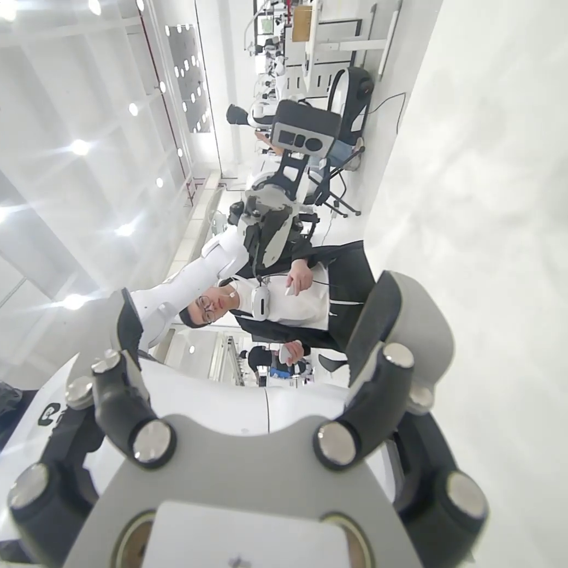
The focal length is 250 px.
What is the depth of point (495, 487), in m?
0.225
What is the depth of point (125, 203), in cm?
439.8
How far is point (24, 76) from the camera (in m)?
2.948
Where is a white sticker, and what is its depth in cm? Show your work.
Location: (192, 539)
Opposite edges: (150, 539), (345, 539)
Span in pixels = 345 - 150 = 195 px
Physical span ≈ 3.6 cm
Distance from the camera = focal length * physical span / span in pixels = 250 * 3.6 / 195 = 4.6 cm
